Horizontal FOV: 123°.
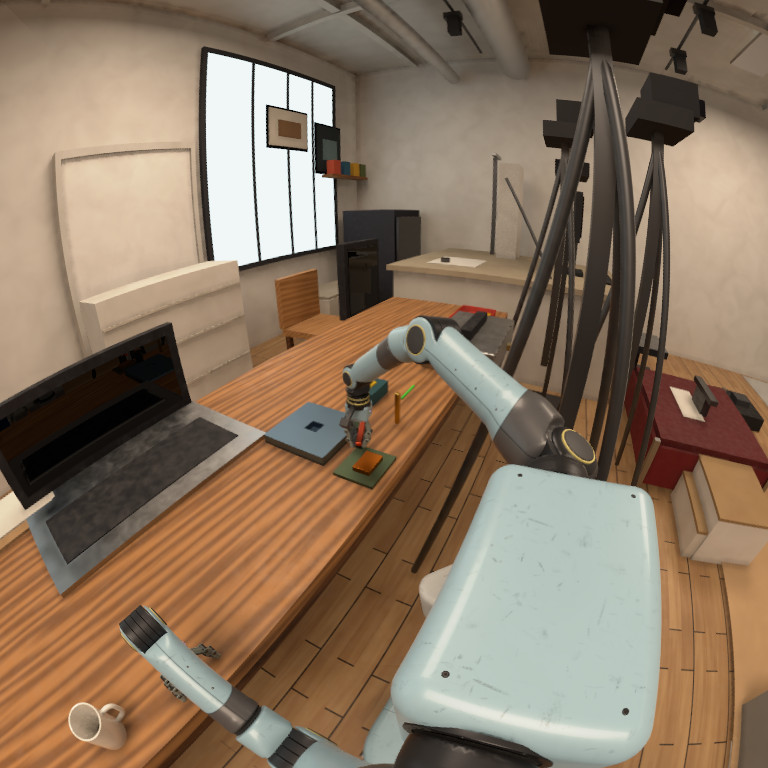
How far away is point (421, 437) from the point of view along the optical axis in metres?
1.246

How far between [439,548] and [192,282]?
8.167 feet

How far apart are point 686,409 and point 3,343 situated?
5.160 meters

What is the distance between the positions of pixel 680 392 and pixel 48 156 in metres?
5.378

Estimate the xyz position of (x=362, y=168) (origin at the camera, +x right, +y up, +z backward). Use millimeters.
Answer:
(-330, 3308, -4804)

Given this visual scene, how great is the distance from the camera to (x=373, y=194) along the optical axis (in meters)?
5.198

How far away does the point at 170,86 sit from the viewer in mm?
2116

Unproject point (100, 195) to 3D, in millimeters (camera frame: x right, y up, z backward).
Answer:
(-2290, 1523, -1959)

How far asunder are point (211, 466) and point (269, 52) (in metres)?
4.734

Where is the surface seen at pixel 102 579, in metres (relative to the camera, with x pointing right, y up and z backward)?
(-0.745, -0.518, -0.638)

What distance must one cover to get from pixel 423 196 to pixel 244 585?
5.384 m

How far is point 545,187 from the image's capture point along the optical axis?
4000 mm

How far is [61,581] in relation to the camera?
57.5 centimetres

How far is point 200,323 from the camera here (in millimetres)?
2563

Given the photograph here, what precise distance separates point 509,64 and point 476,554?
16.422ft

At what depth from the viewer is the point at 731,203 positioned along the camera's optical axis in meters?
2.688

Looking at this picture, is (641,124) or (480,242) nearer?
(641,124)

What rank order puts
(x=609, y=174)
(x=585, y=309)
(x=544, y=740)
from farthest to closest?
(x=585, y=309), (x=609, y=174), (x=544, y=740)

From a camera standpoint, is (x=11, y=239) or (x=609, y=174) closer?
(x=609, y=174)

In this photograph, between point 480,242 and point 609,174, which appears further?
point 480,242

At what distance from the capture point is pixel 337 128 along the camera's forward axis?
4.333m

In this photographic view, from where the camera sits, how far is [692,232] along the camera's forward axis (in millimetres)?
3199

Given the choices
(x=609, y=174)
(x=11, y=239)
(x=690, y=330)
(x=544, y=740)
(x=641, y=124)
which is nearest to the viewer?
(x=544, y=740)
